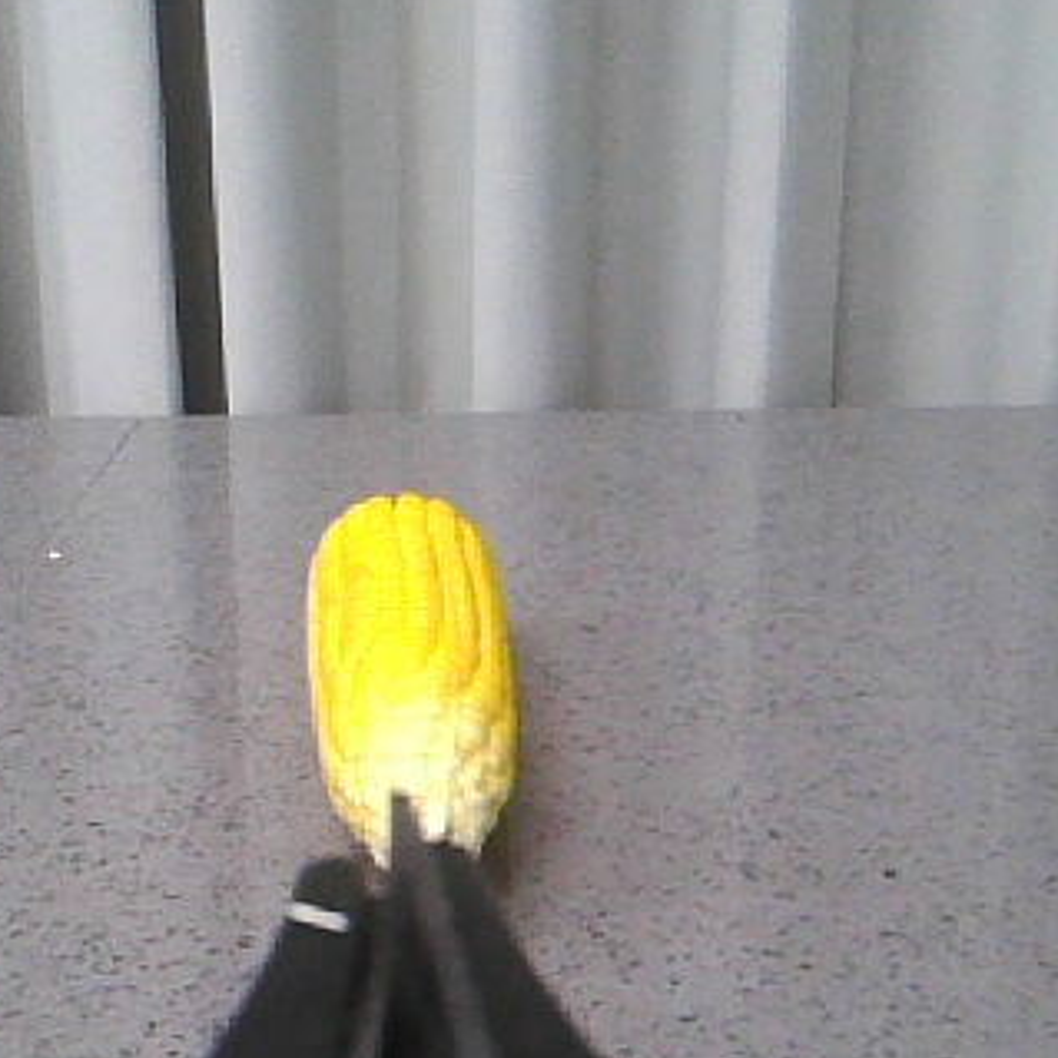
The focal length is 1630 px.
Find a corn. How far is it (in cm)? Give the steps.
Location: (409, 628)
Endpoints: (311, 688), (514, 661)
Apparent size = √((514 - 311)² + (688 - 661)²) = 205 px
Real size ≈ 4.7 cm
Depth = focal length · real size / apparent size = 1630 · 4.7 / 205 = 37.4 cm
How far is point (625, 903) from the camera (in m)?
0.339
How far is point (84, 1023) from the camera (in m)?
0.302
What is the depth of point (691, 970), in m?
0.314
